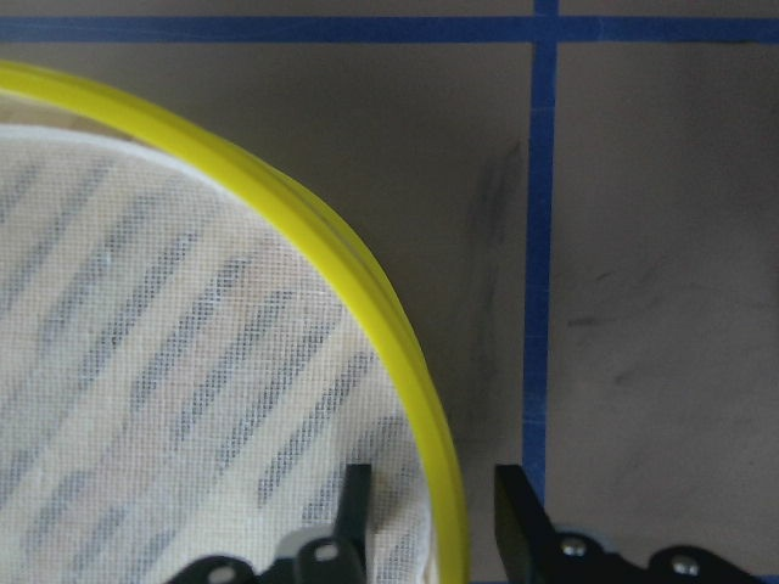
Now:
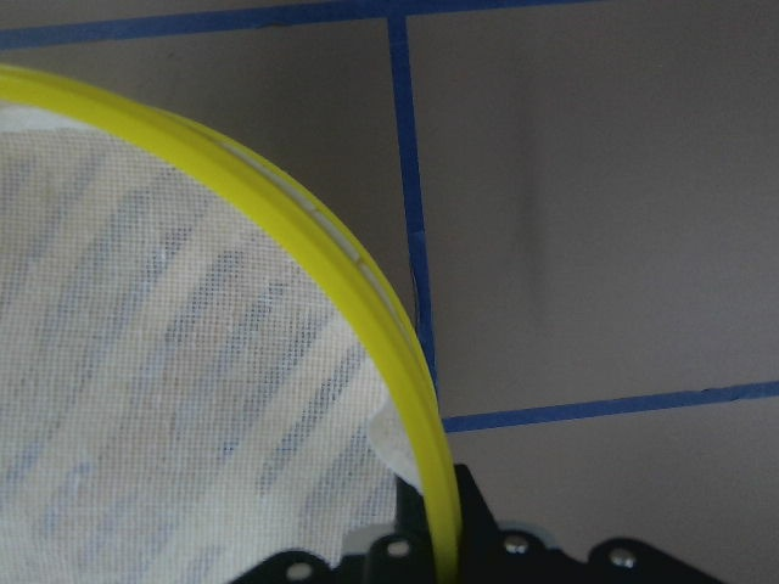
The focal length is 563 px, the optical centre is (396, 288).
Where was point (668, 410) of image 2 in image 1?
out of view
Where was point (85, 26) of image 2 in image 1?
[731, 21]
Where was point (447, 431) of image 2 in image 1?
out of view
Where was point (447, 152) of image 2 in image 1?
out of view
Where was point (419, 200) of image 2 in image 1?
out of view
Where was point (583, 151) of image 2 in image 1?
out of view
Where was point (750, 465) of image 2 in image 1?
out of view
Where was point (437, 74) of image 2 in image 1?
out of view
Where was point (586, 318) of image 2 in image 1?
out of view
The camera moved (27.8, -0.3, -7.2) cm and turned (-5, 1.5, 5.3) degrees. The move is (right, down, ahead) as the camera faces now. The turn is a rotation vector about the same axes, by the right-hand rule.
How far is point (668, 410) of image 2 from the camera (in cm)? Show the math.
Match in image 1: out of view, so can't triangulate
Depth ≈ 34.6 cm
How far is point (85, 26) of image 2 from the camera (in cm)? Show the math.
Match in image 1: (731, 21)
Lens distortion: small
Corrected for the turn = (731, 21) rotated by (5, -1.5, -5.3) degrees = (698, -68)
Parallax in x = 698 − 85 = 613 px
Pixels from centre = 698 − 396 = 302 px
Depth = (focal length × move right − pixels from centre × move ahead) ÷ parallax = (563 × 27.8 − 302 × (-7.2)) ÷ 613 = (15651.4 − (-2174.4)) ÷ 613 = 17825.8 ÷ 613 = 29.1 cm
